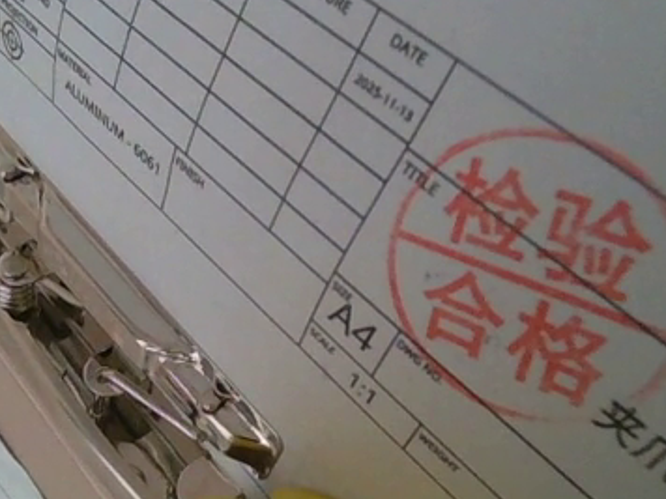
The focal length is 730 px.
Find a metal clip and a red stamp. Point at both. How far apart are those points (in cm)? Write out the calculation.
Metal clip: pixel (171, 423), depth ≈ 10.5 cm
Red stamp: pixel (545, 273), depth ≈ 6.2 cm
Offset across the image ≈ 4.4 cm
Depth offset = 10.5 − 6.2 = 4.3 cm
Distance = √(offset across the image² + depth offset²) = √(4.4² + 4.3²) = 6.2 cm
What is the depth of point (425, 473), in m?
0.078
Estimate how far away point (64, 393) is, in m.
0.130
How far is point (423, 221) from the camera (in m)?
0.069
